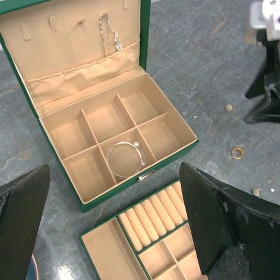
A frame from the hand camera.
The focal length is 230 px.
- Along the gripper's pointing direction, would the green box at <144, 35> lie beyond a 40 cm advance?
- Nope.
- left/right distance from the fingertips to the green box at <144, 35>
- Right 5 cm.
